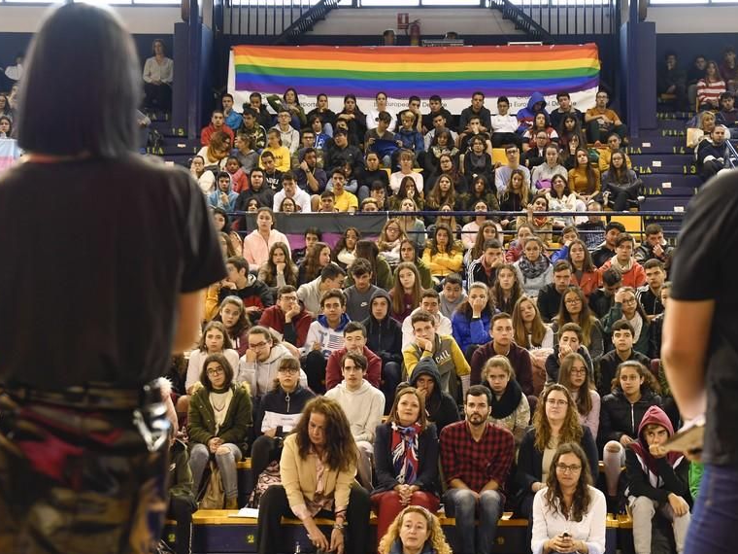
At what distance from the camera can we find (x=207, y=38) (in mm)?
18493

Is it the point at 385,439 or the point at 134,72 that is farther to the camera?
the point at 385,439

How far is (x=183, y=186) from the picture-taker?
1978mm

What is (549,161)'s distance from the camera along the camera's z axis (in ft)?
45.9

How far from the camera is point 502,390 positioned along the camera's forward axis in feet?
24.7

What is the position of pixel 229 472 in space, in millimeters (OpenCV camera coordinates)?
(-916, 1287, 7341)

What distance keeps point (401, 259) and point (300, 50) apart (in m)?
8.44

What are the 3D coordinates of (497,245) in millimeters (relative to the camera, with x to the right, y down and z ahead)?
(1174, -288, 10105)

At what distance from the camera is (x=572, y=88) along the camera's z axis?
56.1 feet

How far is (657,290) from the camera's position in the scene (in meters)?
9.36

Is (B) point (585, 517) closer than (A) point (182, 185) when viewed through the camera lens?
No

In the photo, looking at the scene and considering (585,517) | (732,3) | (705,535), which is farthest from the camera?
(732,3)

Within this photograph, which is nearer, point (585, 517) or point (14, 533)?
point (14, 533)

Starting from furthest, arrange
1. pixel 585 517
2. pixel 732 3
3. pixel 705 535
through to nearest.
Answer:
pixel 732 3 > pixel 585 517 > pixel 705 535

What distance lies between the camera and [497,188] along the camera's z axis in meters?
13.7

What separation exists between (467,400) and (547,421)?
52 centimetres

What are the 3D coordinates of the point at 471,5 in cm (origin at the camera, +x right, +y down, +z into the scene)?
(176, -466, 1907)

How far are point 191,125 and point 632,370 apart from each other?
1138 cm

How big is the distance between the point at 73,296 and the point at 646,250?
956cm

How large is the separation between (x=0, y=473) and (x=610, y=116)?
1533 cm

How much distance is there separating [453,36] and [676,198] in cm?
517

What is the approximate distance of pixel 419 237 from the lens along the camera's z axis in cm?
1261

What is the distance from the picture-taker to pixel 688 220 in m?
1.86
